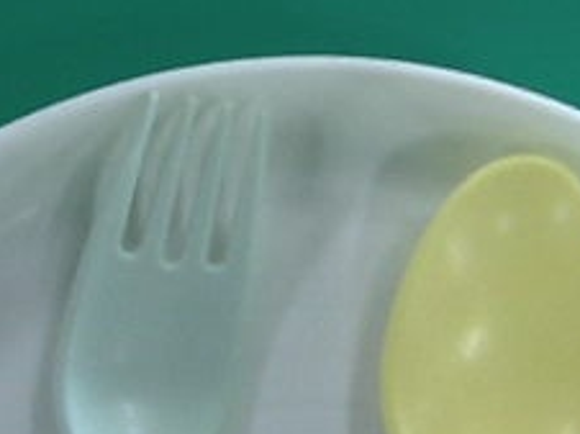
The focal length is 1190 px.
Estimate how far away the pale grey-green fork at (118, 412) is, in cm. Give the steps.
True span ≈ 2.3 cm
Opposite edges: (56, 401), (219, 432)
Span in pixels = √((219 - 56)² + (432 - 401)²) = 166 px
Distance from the camera = focal length × true span / span in pixels = 1190 × 2.3 / 166 = 16.5 cm
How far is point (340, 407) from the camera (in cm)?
17.7
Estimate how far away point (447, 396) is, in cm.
16.9
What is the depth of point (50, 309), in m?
0.174
